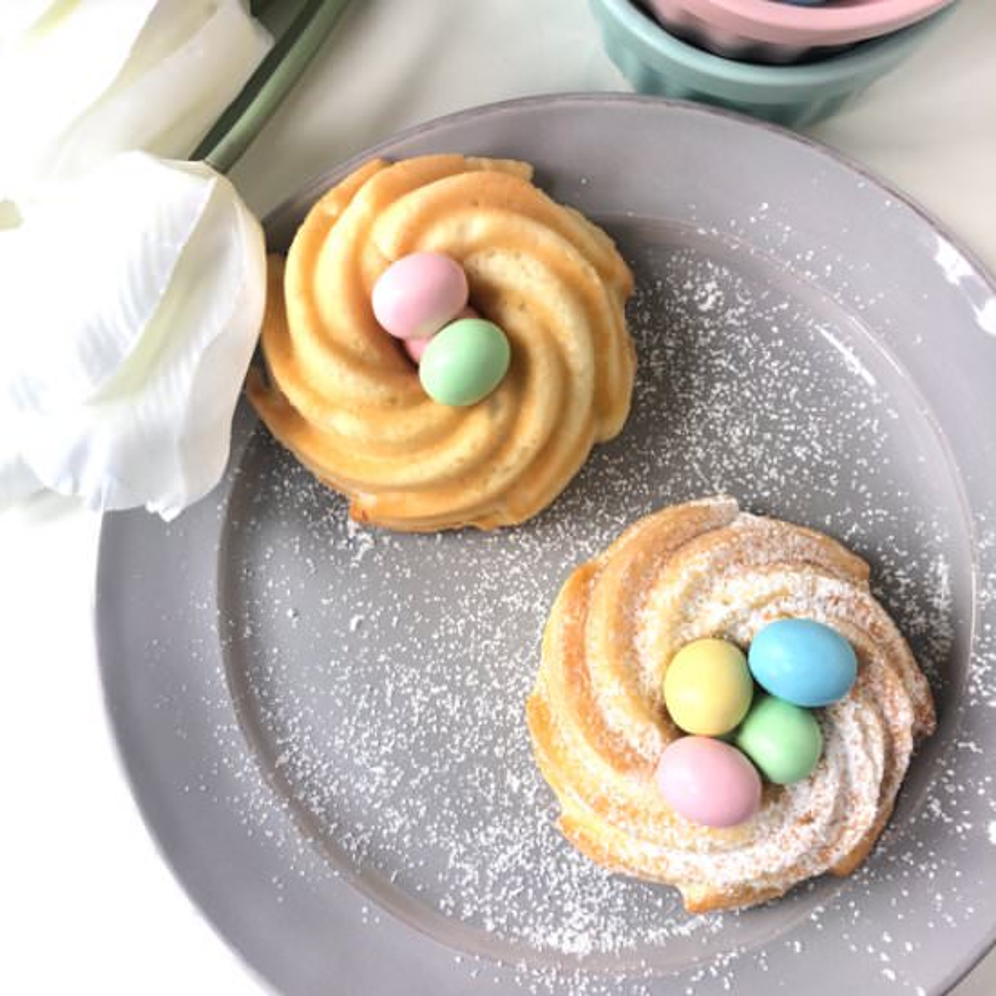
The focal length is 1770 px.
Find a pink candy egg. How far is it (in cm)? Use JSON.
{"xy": [708, 781], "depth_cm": 40.5}
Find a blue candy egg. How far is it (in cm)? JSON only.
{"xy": [803, 661], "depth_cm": 40.6}
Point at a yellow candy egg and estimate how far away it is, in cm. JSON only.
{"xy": [708, 687], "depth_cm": 41.0}
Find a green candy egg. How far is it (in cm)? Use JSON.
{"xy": [781, 739], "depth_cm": 40.9}
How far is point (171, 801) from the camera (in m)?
0.459
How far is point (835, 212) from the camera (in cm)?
44.6
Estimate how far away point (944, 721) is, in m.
0.437
